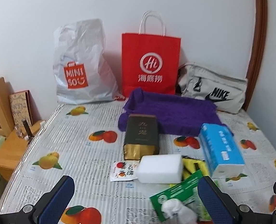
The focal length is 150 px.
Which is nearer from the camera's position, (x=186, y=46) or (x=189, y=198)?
(x=189, y=198)

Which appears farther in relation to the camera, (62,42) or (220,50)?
(220,50)

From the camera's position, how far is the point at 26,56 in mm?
583

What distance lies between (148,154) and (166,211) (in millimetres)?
142

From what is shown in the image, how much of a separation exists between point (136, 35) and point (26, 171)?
0.56 metres

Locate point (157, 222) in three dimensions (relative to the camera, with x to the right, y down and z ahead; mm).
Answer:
(36, 199, 211)

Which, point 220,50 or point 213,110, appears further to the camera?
point 220,50

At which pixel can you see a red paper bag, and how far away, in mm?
(151,62), 554 mm

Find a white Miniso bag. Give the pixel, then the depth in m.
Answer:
(81, 64), 0.457 m

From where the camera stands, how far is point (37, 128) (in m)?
0.70

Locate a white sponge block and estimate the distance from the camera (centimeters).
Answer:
[160,168], 24.1 centimeters

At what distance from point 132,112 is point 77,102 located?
24.1 cm

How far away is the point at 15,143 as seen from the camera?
580mm

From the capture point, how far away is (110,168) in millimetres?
319

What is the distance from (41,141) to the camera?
0.37 metres

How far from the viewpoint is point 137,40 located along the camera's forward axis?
510 millimetres

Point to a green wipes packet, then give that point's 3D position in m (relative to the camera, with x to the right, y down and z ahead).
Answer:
(175, 195), at (0.069, 0.149, 0.232)

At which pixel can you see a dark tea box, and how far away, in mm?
(142,140), 317 mm

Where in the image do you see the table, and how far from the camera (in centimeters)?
(95, 167), 31.8 centimeters

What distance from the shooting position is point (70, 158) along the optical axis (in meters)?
0.34

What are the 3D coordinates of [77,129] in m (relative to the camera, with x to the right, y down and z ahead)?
(-0.192, 0.049, 0.437)

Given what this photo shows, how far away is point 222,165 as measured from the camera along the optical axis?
0.902 feet

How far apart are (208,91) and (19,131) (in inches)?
36.98
